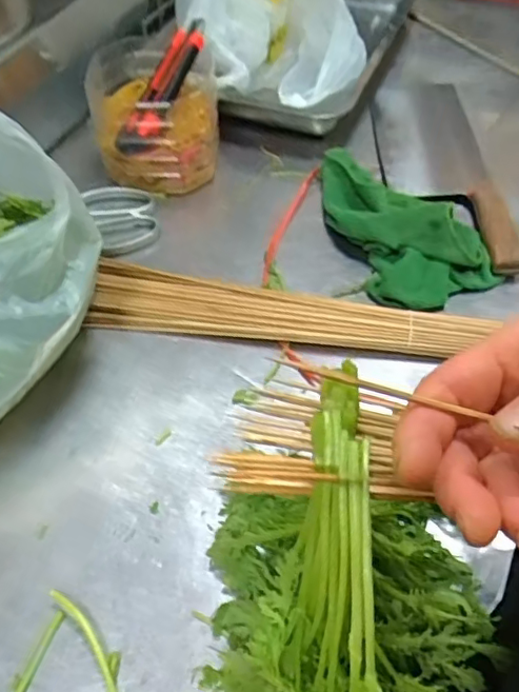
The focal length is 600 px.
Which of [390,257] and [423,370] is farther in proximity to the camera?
[390,257]

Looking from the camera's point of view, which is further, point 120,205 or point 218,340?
point 120,205

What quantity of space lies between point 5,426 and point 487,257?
45.3 cm

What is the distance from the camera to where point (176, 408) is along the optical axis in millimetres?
498

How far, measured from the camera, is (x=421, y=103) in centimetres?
81.9

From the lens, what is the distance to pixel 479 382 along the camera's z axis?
21.0 centimetres

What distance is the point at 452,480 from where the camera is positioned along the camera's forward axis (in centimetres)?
19.5

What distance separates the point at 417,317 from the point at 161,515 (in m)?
0.265

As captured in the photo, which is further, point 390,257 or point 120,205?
point 120,205

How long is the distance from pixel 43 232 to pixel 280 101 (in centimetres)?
43.8

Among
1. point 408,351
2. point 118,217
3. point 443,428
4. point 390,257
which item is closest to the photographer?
point 443,428

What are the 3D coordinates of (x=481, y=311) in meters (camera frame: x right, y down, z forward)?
(0.201, -0.030, 0.548)

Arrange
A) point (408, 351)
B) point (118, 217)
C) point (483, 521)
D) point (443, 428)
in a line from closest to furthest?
point (483, 521) → point (443, 428) → point (408, 351) → point (118, 217)

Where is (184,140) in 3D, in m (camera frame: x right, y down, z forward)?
(-0.079, -0.216, 0.650)

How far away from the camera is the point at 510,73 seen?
2.558ft

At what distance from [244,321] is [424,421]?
0.347m

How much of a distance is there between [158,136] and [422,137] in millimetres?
423

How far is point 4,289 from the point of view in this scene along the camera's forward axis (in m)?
0.422

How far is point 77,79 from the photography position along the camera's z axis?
2.451 ft

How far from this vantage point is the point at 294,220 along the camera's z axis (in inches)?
25.29

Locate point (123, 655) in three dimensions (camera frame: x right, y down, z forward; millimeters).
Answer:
(-88, 201, 375)

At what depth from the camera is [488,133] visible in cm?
85.7

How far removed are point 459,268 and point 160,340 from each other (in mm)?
279
